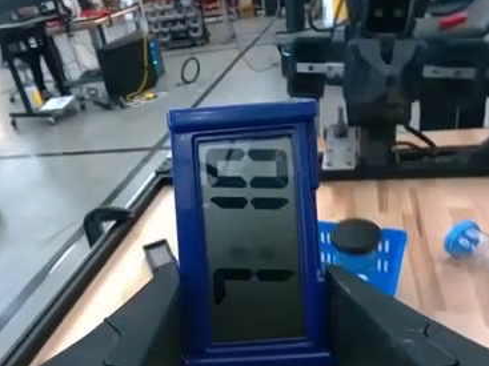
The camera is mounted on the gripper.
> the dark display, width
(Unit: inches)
0.8 inches
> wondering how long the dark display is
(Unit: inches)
1.8 inches
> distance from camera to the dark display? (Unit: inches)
3.9 inches
